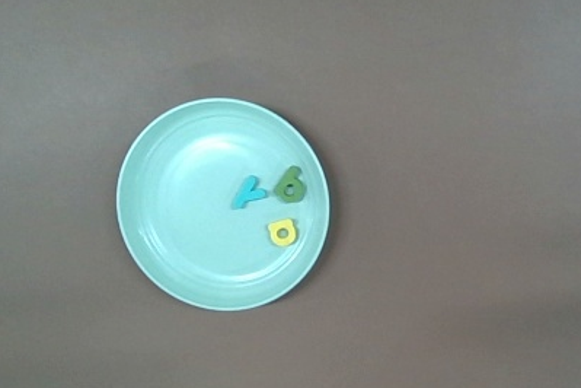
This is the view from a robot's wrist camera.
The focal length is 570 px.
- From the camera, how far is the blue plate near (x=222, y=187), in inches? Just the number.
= 21.1
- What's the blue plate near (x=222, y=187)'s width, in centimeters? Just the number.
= 19.7
